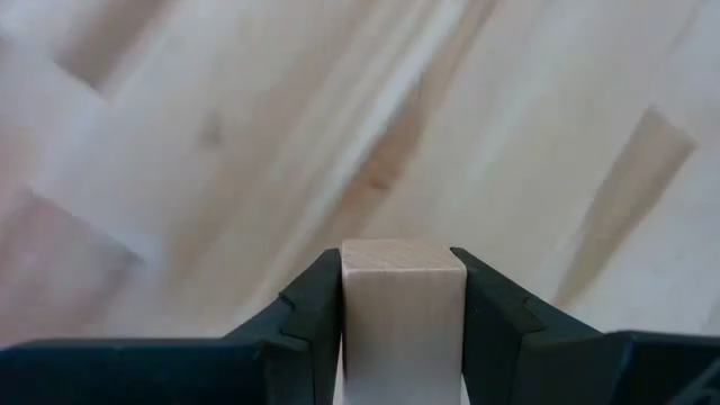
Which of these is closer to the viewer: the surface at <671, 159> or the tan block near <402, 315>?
the tan block near <402, 315>
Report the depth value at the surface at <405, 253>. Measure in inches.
3.8 in from the camera.
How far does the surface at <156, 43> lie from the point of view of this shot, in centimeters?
Close to 13.4 cm.
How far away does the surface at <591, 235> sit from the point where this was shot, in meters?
Around 0.168 m.
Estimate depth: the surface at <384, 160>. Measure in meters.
I'd estimate 0.151 m.
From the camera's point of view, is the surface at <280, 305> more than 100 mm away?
no
